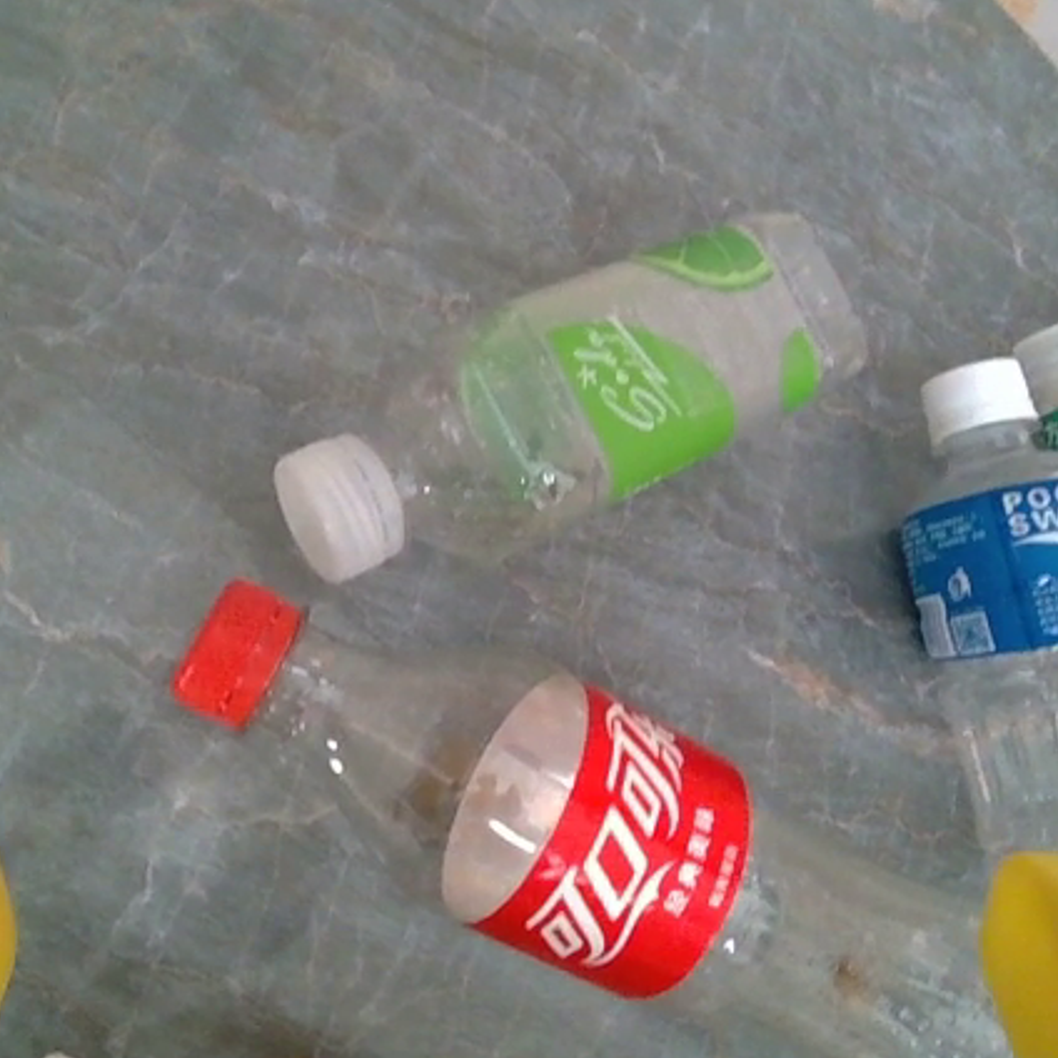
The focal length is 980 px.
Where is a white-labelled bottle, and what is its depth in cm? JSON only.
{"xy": [620, 375], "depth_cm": 23.5}
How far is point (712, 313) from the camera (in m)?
0.248
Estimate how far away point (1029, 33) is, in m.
0.428
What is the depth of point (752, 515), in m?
0.311
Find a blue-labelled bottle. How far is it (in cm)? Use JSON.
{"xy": [1024, 555], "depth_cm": 27.5}
